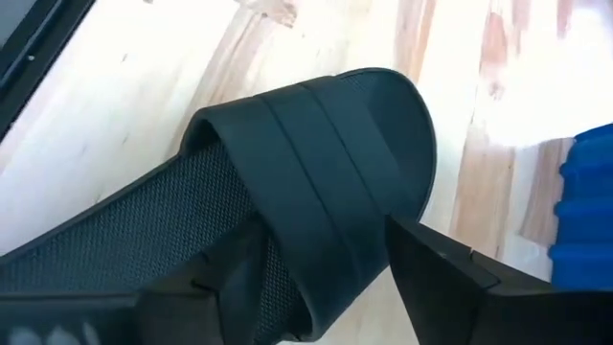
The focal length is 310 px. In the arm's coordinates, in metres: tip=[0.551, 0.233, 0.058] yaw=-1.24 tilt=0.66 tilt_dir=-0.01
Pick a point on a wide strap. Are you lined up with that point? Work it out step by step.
Wide strap: pixel (286, 182)
Where the gripper would land if lowered straight down: (335, 223)
Offset right in the picture ≈ -0.018 m
Offset up in the picture ≈ 0.012 m
Picture right, in the arm's axes = (cos(yaw), sin(yaw)) = (cos(-1.24), sin(-1.24)) = (0.325, -0.946)
Picture up, in the arm's axes = (-sin(yaw), cos(yaw)) = (0.946, 0.325)
Move = offset right × picture right + offset up × picture up = -0.018 × (0.325, -0.946) + 0.012 × (0.946, 0.325) = (0.006, 0.021) m
Target = tip + move = (0.551, 0.233) + (0.006, 0.021) = (0.557, 0.254) m
Distance to move = √(0.006² + 0.021²) = 0.022 m
Lined up (within 0.02 m)? 0.022 ≥ 0.02, so no
